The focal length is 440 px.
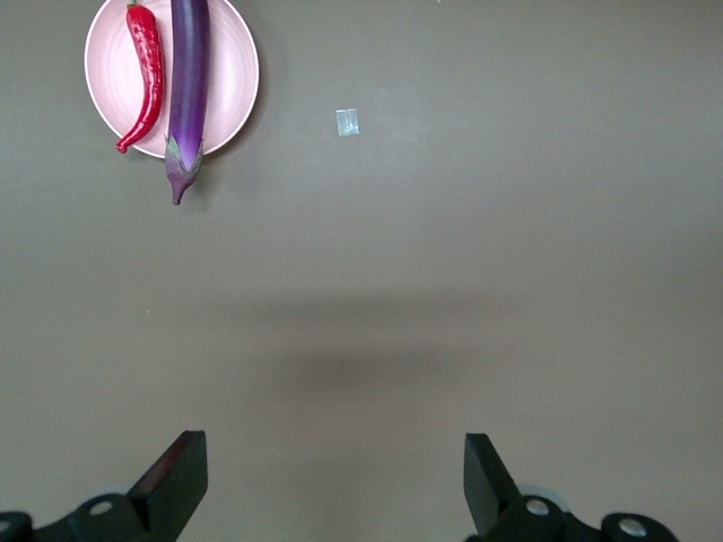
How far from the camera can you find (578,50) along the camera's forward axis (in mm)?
511

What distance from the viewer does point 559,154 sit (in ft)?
1.741

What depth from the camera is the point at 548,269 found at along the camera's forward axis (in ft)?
1.816

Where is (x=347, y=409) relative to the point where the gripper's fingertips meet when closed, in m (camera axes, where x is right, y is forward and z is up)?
(-0.013, 0.422, -0.117)

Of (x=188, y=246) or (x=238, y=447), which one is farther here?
(x=238, y=447)

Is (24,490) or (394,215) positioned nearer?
(394,215)

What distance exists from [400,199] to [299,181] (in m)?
0.126

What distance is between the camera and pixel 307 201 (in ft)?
1.783

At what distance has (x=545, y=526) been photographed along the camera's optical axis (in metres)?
0.096

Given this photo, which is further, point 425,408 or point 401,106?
point 425,408

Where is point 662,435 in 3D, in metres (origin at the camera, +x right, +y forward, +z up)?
(0.403, 0.588, -0.216)

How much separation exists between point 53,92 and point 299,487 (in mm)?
597

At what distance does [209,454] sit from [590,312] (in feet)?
1.784

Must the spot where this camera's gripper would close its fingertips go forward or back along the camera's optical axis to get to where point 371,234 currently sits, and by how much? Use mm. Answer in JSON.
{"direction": "forward", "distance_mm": 385}

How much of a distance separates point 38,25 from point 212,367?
46.1 cm

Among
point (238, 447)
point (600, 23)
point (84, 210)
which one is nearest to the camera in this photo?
point (600, 23)

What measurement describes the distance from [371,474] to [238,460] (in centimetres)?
18.3

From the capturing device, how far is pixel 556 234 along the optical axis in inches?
21.51

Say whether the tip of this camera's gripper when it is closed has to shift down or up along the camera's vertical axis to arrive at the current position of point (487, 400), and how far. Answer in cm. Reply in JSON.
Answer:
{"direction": "down", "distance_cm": 10.4}

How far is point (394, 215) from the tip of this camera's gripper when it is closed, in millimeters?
408

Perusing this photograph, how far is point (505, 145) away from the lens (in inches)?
20.86

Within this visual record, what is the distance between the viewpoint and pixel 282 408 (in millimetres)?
587

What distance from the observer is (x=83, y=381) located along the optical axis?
0.584 m

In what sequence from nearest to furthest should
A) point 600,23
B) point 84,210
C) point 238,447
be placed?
point 600,23, point 84,210, point 238,447

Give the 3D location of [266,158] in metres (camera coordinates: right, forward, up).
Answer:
(-0.121, 0.536, 0.144)

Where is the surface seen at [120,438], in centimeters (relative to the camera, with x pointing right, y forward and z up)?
(-33.7, 59.7, -22.4)

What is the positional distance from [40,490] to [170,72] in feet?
1.952
